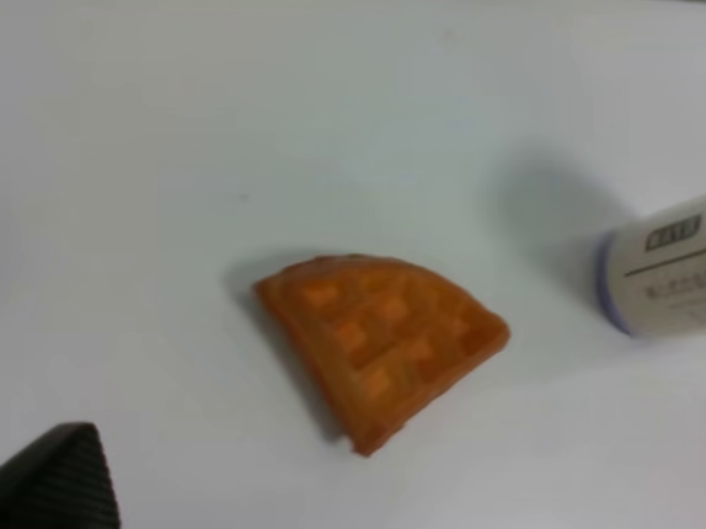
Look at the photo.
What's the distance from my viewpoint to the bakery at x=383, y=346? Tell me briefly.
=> The range from the camera to the bakery at x=383, y=346 is 295 millimeters.
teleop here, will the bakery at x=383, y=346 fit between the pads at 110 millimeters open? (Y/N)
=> Y
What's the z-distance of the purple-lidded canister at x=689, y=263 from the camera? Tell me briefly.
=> The distance from the camera to the purple-lidded canister at x=689, y=263 is 320 millimeters.
